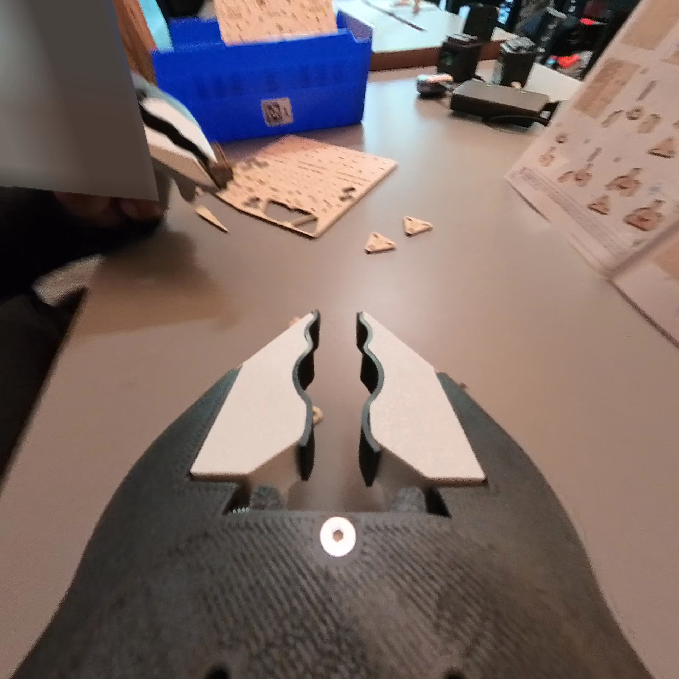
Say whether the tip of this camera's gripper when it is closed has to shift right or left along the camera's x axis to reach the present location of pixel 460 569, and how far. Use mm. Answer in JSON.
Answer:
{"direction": "right", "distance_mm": 20}

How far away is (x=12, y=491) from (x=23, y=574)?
4.8 centimetres

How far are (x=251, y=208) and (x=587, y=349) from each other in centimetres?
33.2

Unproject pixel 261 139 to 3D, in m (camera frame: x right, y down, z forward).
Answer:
(-0.120, -0.306, 0.435)

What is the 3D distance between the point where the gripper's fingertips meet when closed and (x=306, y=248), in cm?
15.1

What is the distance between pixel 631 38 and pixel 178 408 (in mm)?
464

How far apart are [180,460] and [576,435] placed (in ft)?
0.672

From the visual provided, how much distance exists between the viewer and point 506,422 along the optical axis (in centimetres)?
17.3

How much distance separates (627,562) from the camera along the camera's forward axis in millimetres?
132

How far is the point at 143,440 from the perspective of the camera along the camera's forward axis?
0.580ft

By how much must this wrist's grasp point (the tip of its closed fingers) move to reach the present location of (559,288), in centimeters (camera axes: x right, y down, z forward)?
(18.2, -2.8, 8.3)

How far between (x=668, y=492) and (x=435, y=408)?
0.558 ft

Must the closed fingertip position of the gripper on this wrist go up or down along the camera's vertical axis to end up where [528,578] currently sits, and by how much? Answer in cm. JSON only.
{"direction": "down", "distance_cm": 5.2}

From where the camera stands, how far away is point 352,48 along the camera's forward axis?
0.373m

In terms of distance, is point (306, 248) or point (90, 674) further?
point (306, 248)

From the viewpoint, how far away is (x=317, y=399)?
0.616 ft

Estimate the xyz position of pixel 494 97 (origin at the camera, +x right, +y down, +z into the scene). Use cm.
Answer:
(23.1, -36.0, 42.3)

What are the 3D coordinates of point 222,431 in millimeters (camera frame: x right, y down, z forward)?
(-30, 24, 73)

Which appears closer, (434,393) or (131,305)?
(434,393)

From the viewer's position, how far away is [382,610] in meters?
0.042

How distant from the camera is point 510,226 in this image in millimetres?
285

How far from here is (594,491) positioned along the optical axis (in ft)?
0.492

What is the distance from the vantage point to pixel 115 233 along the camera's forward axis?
296mm

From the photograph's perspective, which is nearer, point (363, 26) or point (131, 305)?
point (131, 305)

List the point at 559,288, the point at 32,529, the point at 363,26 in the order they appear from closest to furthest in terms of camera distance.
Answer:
1. the point at 32,529
2. the point at 559,288
3. the point at 363,26

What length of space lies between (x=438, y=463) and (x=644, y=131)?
0.331m

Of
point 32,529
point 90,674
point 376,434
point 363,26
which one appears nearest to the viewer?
point 90,674
